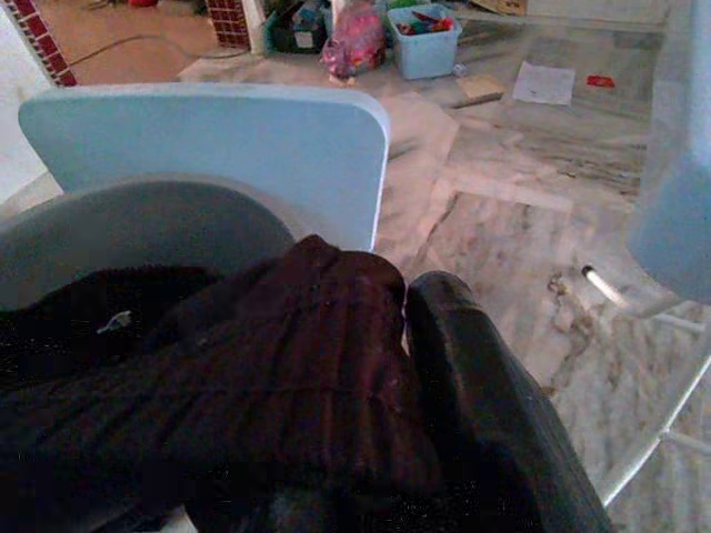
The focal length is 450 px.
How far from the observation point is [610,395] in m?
0.802

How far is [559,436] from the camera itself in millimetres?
63

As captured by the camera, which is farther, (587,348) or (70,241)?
(587,348)

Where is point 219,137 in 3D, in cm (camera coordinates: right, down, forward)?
(-12.4, -11.7, 41.5)

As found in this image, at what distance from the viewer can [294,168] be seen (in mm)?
423

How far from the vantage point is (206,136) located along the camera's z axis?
0.417m

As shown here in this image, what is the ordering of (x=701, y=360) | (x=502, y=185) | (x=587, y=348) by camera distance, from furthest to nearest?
(x=502, y=185) → (x=587, y=348) → (x=701, y=360)

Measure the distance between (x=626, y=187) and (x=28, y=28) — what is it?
162.0 cm

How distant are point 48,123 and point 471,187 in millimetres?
953

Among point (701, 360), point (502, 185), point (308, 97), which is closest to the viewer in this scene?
point (308, 97)

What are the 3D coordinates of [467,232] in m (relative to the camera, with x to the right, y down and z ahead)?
(0.271, -0.072, 1.071)

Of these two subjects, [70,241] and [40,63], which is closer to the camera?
[70,241]

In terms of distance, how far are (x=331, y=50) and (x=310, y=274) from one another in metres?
1.644

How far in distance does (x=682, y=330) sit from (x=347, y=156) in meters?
0.832

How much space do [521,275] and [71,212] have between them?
2.784ft

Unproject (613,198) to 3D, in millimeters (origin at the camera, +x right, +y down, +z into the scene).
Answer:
(642, -160, 1100)

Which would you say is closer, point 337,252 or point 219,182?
point 337,252

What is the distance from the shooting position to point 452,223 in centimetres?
109.3

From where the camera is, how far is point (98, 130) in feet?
1.421

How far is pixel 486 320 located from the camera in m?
0.074

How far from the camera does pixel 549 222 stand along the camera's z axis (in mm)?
1068

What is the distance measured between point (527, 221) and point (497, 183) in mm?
150

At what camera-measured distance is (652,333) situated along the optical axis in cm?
86.8
